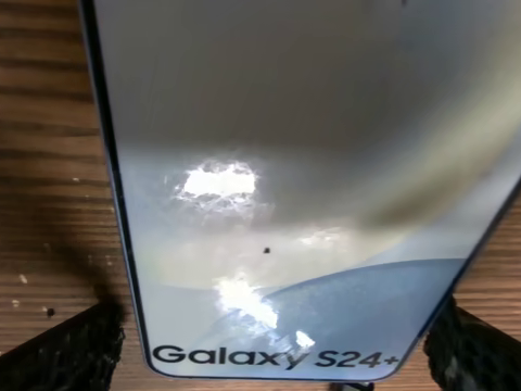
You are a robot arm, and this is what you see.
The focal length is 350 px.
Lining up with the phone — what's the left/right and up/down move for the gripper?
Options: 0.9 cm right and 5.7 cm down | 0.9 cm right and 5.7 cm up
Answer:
0.9 cm right and 5.7 cm up
